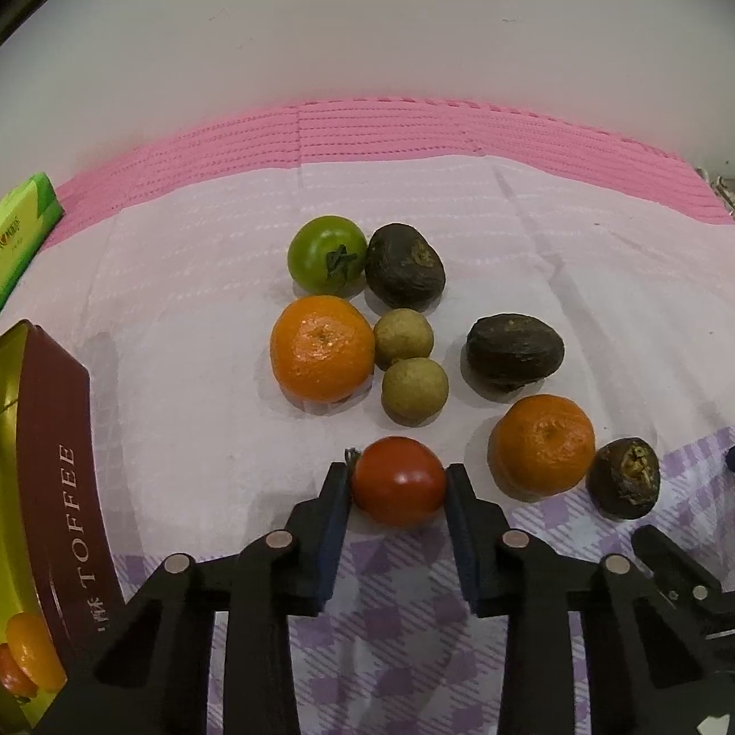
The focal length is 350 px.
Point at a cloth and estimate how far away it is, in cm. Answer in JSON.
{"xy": [166, 286], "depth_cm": 15.9}
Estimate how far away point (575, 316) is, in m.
0.173
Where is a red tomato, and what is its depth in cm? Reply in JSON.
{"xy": [398, 480], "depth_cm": 10.6}
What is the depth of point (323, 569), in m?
0.073
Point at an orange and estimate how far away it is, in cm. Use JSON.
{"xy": [323, 343], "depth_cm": 11.8}
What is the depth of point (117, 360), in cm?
13.8
